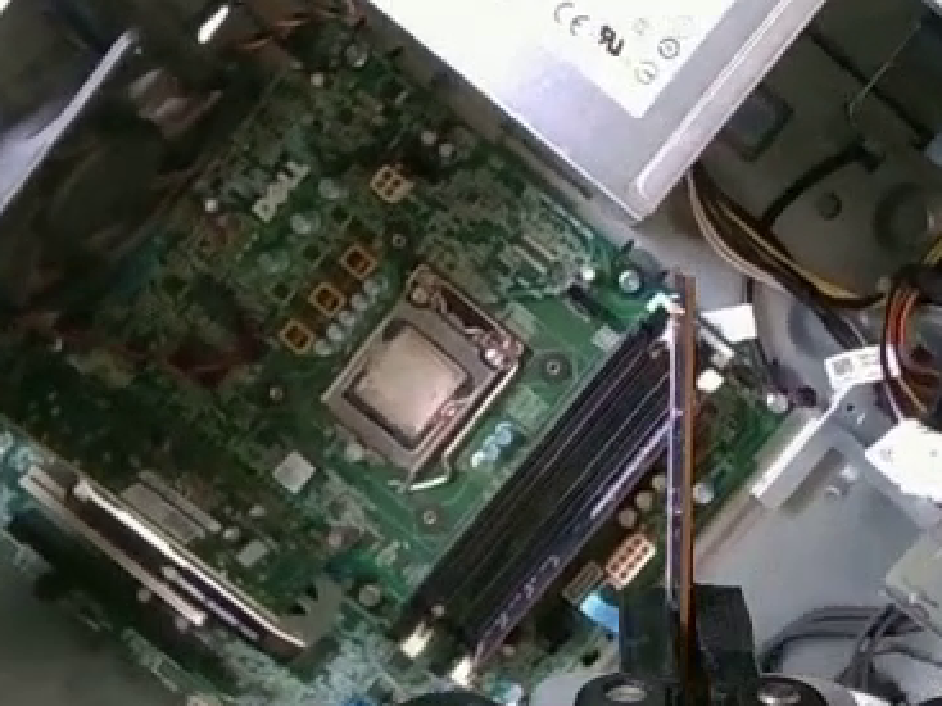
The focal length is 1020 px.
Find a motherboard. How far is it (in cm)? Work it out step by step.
Position in the image: (345, 430)
Edges: (131, 649), (535, 174)
Apparent size = √((535 - 131)² + (649 - 174)²) = 624 px
True size ≈ 24.2 cm
Depth = focal length · true size / apparent size = 1020 · 24.2 / 624 = 39.6 cm
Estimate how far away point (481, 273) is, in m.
0.38
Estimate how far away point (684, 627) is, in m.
0.15
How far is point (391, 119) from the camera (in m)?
0.38
